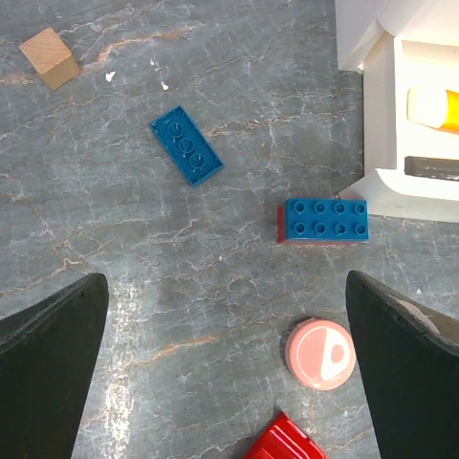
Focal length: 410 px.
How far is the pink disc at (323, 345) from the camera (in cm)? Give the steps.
Actual span ≈ 5.3 cm
Opposite edges: (308, 386), (332, 322)
Span in pixels = sqrt((332 - 308)^2 + (386 - 322)^2) = 68 px
Distance from the camera = focal length * actual span / span in pixels = 410 * 5.3 / 68 = 32.0 cm
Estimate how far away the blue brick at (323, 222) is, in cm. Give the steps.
Actual span ≈ 3.3 cm
Opposite edges: (323, 199), (323, 242)
Span in pixels = 242 - 199 = 43 px
Distance from the camera = focal length * actual span / span in pixels = 410 * 3.3 / 43 = 31.5 cm
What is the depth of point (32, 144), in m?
0.341
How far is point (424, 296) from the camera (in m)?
0.357
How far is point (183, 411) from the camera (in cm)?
32.4
